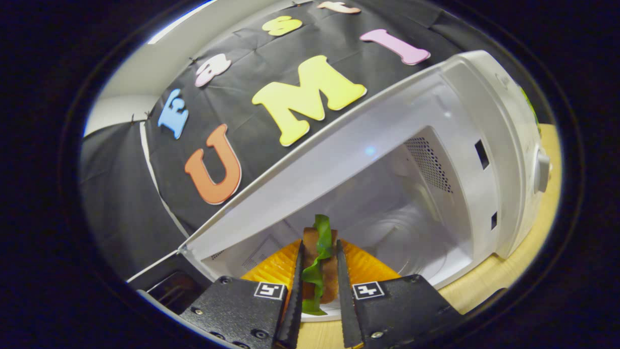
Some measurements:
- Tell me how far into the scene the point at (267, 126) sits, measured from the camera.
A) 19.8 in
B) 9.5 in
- A)
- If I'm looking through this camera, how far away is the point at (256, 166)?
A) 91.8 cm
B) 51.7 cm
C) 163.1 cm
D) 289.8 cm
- B)
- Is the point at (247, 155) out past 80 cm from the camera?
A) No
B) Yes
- A)
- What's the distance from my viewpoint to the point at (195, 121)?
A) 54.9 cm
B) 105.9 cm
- A)
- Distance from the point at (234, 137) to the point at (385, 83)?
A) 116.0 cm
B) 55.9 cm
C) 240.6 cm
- B)
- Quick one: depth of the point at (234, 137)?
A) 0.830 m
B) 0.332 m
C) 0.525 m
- C)
